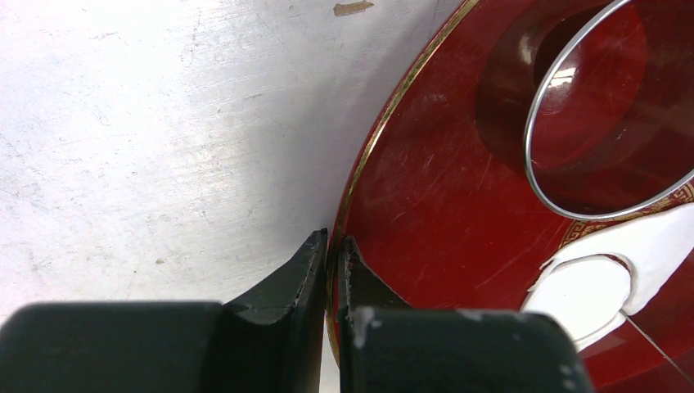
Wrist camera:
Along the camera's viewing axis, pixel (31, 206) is 5.1 inches out.
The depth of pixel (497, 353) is 1.2 inches.
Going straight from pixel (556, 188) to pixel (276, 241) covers 4.4 inches.
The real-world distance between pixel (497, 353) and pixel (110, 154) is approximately 5.4 inches.
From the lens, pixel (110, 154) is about 4.9 inches away.
